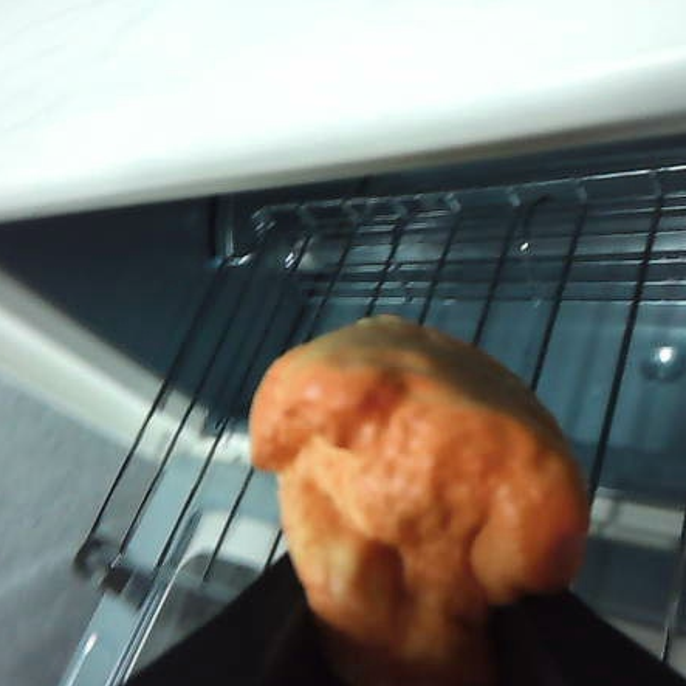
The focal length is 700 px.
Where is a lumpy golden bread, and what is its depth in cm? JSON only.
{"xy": [435, 505], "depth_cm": 7.9}
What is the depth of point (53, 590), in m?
0.375
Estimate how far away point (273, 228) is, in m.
0.334
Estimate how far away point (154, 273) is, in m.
0.286
